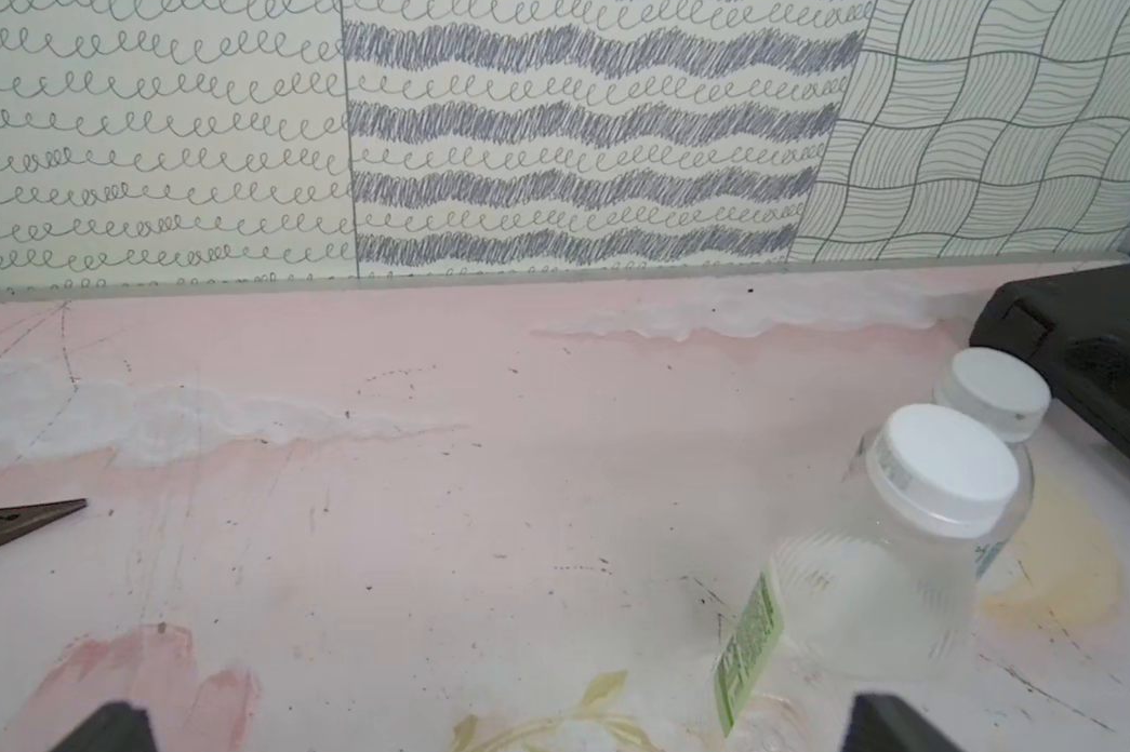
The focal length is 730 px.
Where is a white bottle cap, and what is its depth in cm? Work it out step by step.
Position in the image: (941, 468)
Edges: (906, 518), (978, 422)
Size in the image = sqrt((978 - 906)^2 + (518 - 422)^2) = 120 px
Physical size ≈ 4.0 cm
Depth = focal length * physical size / size in the image = 730 * 4.0 / 120 = 24.3 cm
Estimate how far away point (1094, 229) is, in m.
0.756
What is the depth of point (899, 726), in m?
0.085
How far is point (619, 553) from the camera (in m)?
0.437
